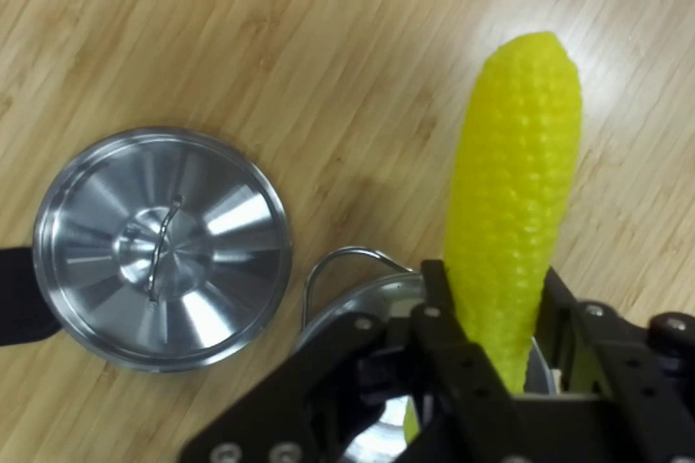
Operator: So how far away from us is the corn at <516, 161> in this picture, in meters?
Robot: 0.129 meters
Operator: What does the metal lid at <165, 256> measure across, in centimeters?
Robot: 12.2 centimeters
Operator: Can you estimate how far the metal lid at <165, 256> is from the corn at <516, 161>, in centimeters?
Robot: 18.7 centimeters
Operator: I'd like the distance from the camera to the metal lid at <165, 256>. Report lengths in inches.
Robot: 9.3 inches
